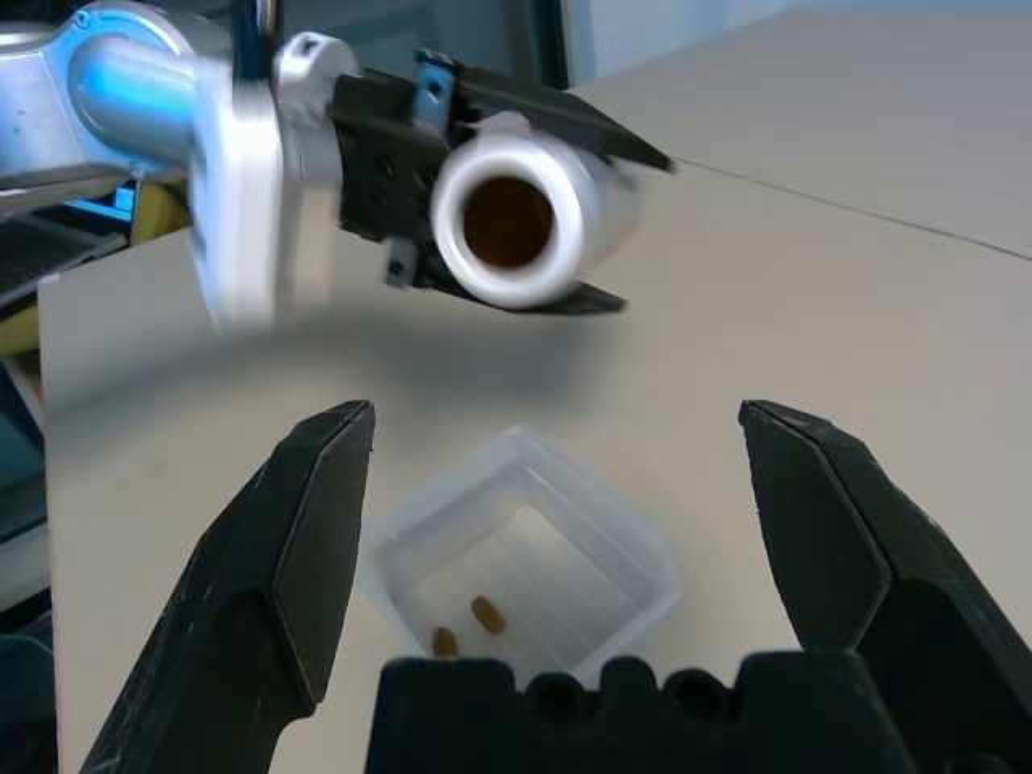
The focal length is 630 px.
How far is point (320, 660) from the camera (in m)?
0.089
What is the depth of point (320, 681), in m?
0.089
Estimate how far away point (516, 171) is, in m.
0.189
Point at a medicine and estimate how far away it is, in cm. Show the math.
Pixel: (492, 621)
Edges: (475, 598), (501, 633)
Apparent size = sqrt((501 - 475)^2 + (633 - 598)^2) = 44 px
Real size: about 2.0 cm
Distance = focal length * real size / apparent size = 630 * 2.0 / 44 = 28.6 cm
